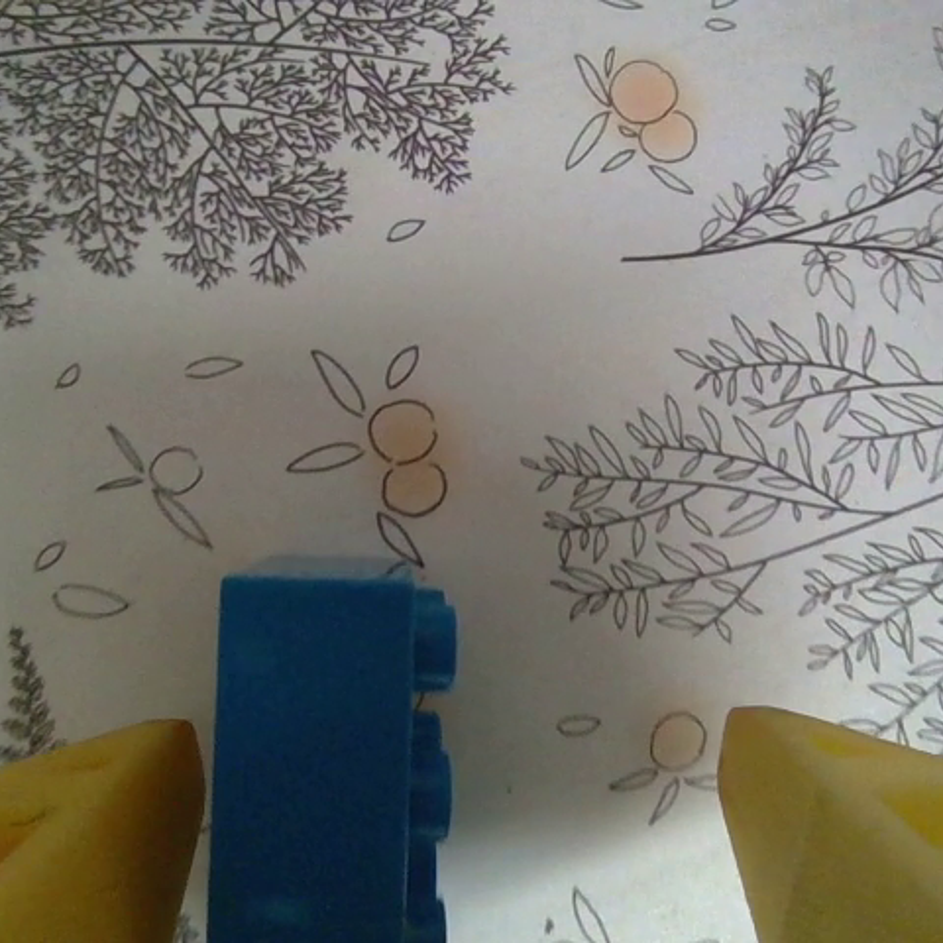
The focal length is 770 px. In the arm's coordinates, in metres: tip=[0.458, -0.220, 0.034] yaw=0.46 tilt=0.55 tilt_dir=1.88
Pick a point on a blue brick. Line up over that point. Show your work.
Blue brick: at (319, 757)
Where the gripper would land: (461, 752)
Gap right in the picture ~ -0.016 m
Gap up in the picture ~ 0.004 m
Picture right, in the arm's axes = (cos(yaw), sin(yaw)) = (cos(0.46), sin(0.46)) = (0.896, 0.444)
Picture up, in the arm's axes = (-sin(yaw), cos(yaw)) = (-0.444, 0.896)
Move = gap right * picture right + gap up * picture up = -0.016 * (0.896, 0.444) + 0.004 * (-0.444, 0.896) = (-0.016, -0.004) m
Goal = tip + move = (0.458, -0.220) + (-0.016, -0.004) = (0.442, -0.224) m
Distance to move = sqrt((-0.016)**2 + (-0.004)**2) = 0.016 m
Lined up already (within 0.02 m)? 0.016 < 0.02, so yes
